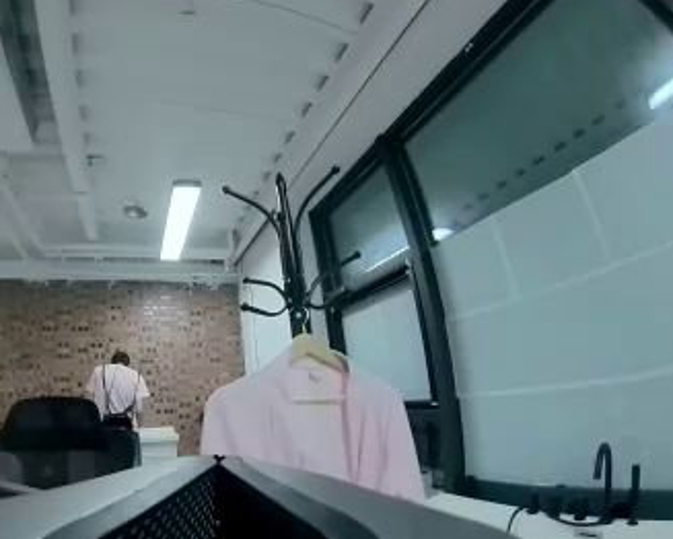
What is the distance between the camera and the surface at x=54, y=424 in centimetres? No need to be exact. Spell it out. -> fifty-nine centimetres
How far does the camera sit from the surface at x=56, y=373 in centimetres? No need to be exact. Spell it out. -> two hundred eight centimetres
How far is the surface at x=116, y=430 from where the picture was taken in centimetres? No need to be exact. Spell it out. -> seventy-three centimetres
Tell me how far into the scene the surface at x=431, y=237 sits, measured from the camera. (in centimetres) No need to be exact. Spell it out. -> one hundred eighty-eight centimetres
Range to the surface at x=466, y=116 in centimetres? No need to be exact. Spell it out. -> one hundred seventy-one centimetres
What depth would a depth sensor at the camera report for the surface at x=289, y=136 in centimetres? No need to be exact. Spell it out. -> two hundred twenty-seven centimetres
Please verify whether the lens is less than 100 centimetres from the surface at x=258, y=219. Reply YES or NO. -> NO
